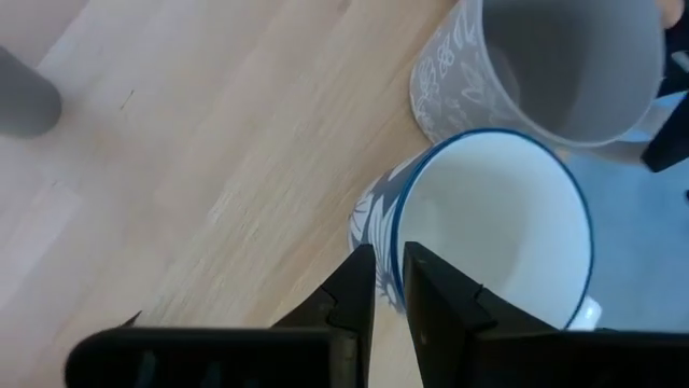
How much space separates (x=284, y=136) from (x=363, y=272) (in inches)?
6.03

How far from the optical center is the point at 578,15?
0.608ft

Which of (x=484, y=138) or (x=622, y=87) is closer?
(x=484, y=138)

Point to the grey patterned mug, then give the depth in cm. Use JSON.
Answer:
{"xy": [549, 65], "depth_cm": 21.6}

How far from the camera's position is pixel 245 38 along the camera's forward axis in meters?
0.36

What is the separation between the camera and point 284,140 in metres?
0.22

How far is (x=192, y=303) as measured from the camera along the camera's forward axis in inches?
7.81

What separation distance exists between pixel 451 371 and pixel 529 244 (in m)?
0.11

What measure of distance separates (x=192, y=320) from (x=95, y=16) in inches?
12.08

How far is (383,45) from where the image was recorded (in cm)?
23.9

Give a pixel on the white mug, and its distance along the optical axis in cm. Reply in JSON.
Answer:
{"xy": [495, 237], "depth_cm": 16.7}

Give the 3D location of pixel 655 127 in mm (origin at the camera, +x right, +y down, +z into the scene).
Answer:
(158, -36, 177)

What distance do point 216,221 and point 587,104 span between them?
0.22 metres

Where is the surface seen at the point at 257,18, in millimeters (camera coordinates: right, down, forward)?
(-94, -186, 360)

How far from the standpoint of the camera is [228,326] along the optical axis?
0.20 meters

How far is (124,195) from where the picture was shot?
0.32m

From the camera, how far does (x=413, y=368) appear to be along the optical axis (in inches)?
9.08

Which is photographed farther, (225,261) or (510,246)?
(225,261)

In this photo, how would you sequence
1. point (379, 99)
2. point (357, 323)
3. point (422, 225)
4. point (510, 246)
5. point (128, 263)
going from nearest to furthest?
point (357, 323) < point (510, 246) < point (422, 225) < point (379, 99) < point (128, 263)
